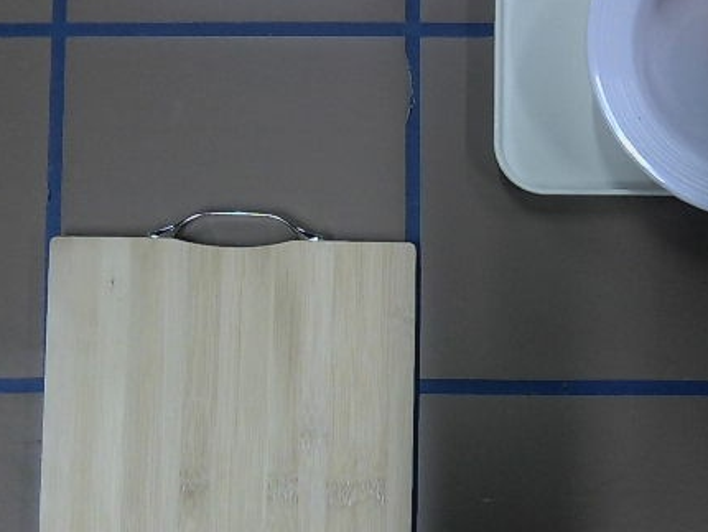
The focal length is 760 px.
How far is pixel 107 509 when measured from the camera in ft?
1.599

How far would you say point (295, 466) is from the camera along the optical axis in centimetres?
48.2

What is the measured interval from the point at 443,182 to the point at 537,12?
0.128m

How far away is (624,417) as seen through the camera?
48.7 cm

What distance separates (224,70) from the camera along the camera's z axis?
517mm

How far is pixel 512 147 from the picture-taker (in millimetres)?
500

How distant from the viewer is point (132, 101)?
0.519 metres

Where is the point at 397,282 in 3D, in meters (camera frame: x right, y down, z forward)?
(0.028, 0.011, 0.491)

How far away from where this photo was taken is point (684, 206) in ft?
1.629

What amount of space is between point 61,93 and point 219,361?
0.690 ft

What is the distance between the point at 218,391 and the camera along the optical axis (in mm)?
489

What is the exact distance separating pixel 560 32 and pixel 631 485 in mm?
301

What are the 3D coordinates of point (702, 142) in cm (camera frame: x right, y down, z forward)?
(22.9, -8.1, 49.6)

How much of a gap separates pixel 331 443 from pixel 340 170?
0.179 meters

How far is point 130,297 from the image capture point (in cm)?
49.7

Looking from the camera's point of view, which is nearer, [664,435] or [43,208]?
[664,435]

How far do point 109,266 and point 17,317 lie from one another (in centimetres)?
7.4

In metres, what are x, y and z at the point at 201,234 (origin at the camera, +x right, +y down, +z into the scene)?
(-0.100, -0.020, 0.508)

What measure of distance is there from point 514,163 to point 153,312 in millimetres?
253
